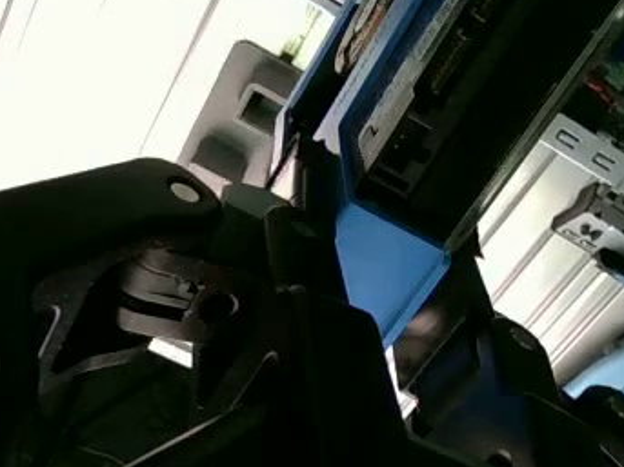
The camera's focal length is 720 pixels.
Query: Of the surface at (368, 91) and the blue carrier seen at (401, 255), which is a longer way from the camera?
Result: surface at (368, 91)
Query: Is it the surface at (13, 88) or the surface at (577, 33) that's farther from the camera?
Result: surface at (13, 88)
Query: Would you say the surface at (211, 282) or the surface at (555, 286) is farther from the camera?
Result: surface at (555, 286)
